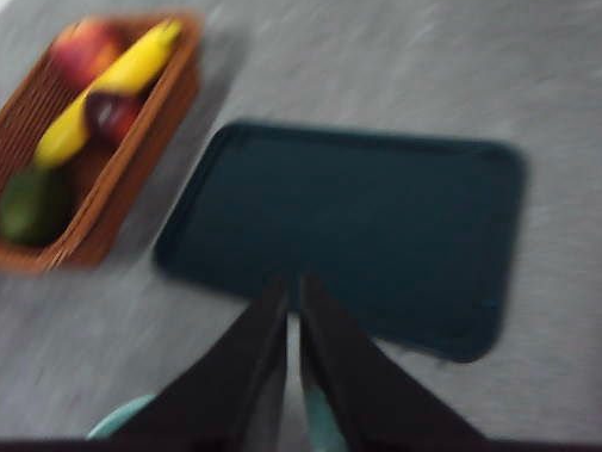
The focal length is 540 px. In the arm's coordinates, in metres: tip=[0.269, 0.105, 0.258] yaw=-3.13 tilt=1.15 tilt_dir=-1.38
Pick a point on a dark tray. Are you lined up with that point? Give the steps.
Dark tray: pixel (352, 227)
Where the gripper would land, going straight down: below the picture
Offset right in the picture: about -0.036 m
Offset up in the picture: about 0.173 m
Picture right, in the arm's axes = (cos(yaw), sin(yaw)) = (cos(-3.13), sin(-3.13)) = (-1.000, -0.012)
Picture up, in the arm's axes = (-sin(yaw), cos(yaw)) = (0.012, -1.000)
Move = offset right * picture right + offset up * picture up = -0.036 * (-1.000, -0.012) + 0.173 * (0.012, -1.000) = (0.038, -0.173) m
New position = tip + move = (0.269, 0.105) + (0.038, -0.173) = (0.307, -0.068) m
Distance to move = sqrt(0.038^2 + (-0.173)^2) = 0.177 m
Lined up (within 0.02 m)? 0.177 >= 0.02, so no
